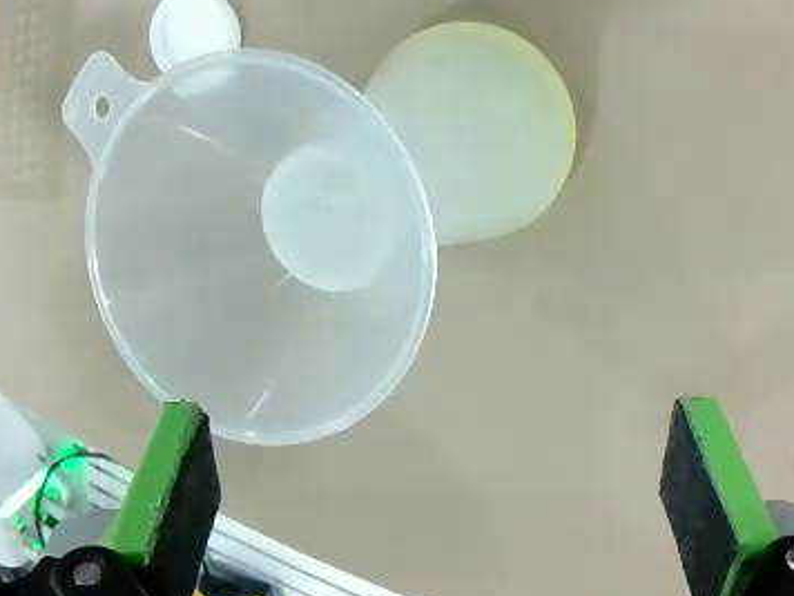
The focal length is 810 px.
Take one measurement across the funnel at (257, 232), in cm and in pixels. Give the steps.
Real span: about 9.7 cm
Edge pixels: (220, 54), (302, 443)
Apparent span = sqrt((302 - 220)^2 + (443 - 54)^2) = 398 px
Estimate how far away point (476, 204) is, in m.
0.380
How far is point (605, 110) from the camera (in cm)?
36.8
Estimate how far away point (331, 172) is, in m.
0.239
